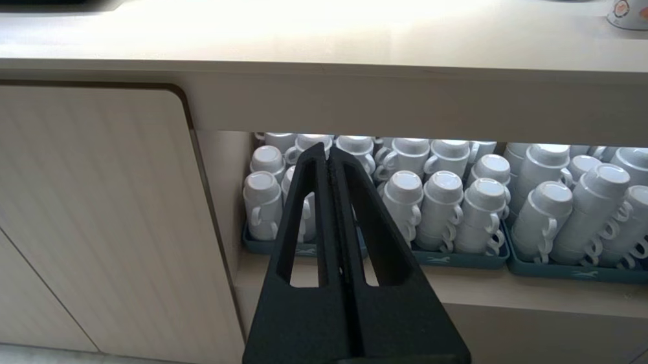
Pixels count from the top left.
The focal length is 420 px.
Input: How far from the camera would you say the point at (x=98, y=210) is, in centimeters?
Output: 65.2 centimeters
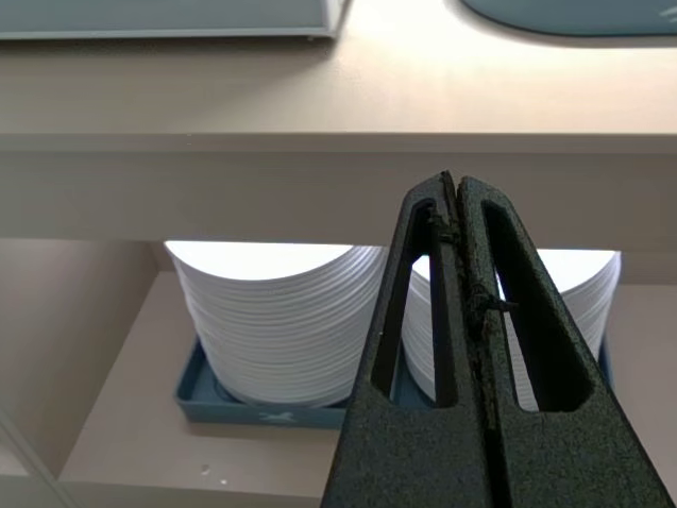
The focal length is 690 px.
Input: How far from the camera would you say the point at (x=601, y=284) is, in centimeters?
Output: 66.7 centimeters
